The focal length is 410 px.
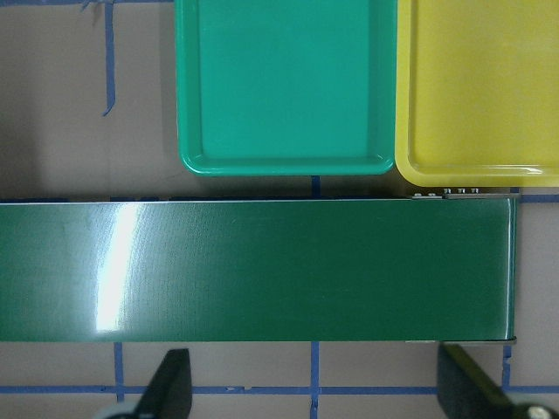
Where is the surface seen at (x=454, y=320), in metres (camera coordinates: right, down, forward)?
(0.182, 0.117, 0.426)

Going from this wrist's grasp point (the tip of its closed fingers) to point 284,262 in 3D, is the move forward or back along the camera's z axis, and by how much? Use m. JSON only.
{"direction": "forward", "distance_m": 0.267}

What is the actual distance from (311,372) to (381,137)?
30.0 cm

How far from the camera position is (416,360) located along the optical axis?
1.650 ft

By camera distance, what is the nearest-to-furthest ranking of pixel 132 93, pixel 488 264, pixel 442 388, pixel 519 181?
pixel 442 388, pixel 488 264, pixel 519 181, pixel 132 93

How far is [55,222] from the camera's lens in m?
0.427

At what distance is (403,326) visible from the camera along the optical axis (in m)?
0.428

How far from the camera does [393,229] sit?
42.2cm

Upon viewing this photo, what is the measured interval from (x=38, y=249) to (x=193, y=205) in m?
0.172

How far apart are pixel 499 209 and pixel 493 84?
161 mm

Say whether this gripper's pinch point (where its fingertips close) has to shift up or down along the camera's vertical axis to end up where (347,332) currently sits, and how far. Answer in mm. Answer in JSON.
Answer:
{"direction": "down", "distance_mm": 72}

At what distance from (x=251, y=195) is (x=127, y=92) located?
0.630 ft

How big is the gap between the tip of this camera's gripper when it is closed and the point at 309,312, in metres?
0.275

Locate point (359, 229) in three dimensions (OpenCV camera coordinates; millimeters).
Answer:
(81, 20, 422)

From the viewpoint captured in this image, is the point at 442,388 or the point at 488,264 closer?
the point at 442,388

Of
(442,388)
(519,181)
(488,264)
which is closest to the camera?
(442,388)

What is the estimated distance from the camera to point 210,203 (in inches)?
16.66

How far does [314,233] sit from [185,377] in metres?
0.293

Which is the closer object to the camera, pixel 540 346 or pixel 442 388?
pixel 442 388

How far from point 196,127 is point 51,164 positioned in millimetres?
184

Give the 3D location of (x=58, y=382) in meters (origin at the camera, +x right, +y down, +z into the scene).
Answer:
(-0.284, 0.220, 0.514)

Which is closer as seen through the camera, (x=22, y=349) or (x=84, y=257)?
(x=84, y=257)

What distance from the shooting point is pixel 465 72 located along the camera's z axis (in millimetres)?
475

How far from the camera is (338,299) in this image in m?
0.428

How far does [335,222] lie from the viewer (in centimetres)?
42.2

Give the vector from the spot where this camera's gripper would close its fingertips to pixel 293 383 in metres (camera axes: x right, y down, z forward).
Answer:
(0.003, 0.160, 0.348)

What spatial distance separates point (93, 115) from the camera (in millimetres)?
487
